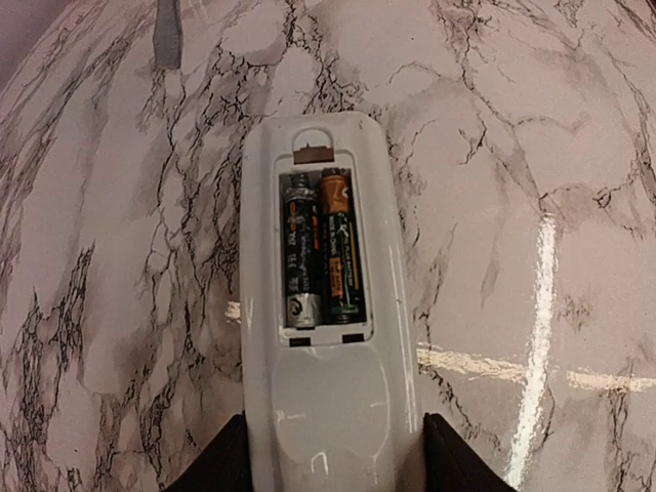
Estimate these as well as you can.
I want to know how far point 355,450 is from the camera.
7.6 cm
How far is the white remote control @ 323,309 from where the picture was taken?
9.2 cm
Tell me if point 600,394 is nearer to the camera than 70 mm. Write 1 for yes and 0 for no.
0
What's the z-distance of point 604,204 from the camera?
13.1 cm
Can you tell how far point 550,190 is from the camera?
13.6 cm
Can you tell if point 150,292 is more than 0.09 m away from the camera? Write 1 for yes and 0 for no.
1
